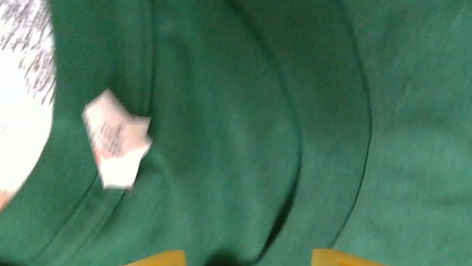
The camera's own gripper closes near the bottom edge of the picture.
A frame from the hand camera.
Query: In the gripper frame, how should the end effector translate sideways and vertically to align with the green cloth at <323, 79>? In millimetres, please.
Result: Go 25 millimetres right and 41 millimetres up.
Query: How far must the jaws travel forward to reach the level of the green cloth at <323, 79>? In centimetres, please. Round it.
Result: Estimated 4 centimetres.
